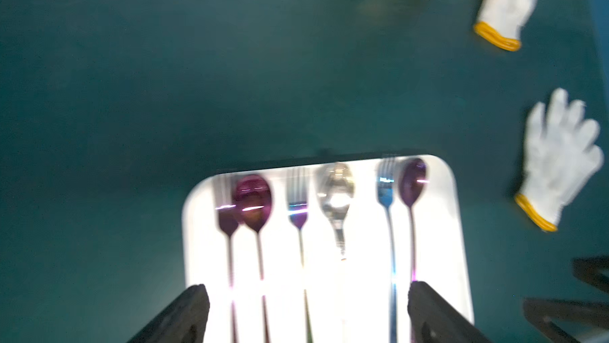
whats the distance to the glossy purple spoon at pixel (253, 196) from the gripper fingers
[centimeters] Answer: 13.2 cm
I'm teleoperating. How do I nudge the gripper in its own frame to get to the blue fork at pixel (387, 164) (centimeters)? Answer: 9.5 cm to the right, 4.5 cm down, 17.6 cm forward
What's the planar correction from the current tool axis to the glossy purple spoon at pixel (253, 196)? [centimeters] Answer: 5.3 cm to the left, 4.3 cm down
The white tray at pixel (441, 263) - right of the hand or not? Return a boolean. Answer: true
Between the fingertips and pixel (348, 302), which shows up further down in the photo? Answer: pixel (348, 302)
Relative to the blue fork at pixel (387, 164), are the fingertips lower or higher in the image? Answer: lower
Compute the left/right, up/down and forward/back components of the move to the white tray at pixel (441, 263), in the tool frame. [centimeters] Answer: 16.6 cm to the right, 15.3 cm down, 13.1 cm forward
